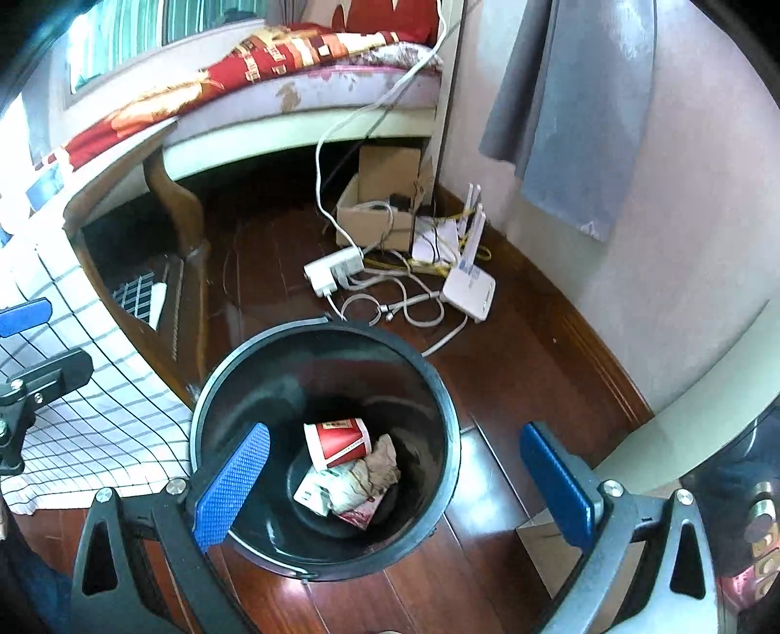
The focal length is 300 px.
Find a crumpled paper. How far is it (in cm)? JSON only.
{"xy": [377, 467], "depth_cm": 37.7}
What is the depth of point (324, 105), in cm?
57.6
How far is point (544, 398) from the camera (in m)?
0.53
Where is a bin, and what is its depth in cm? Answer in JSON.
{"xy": [321, 335], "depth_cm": 30.5}
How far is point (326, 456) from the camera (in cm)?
35.4
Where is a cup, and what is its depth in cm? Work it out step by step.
Location: (342, 438)
Edge pixels: (333, 421), (344, 463)
Apparent size = √((344 - 333)² + (463 - 421)²) = 43 px
True size ≈ 5.6 cm
Distance from the camera = focal length · true size / apparent size = 300 · 5.6 / 43 = 39.1 cm
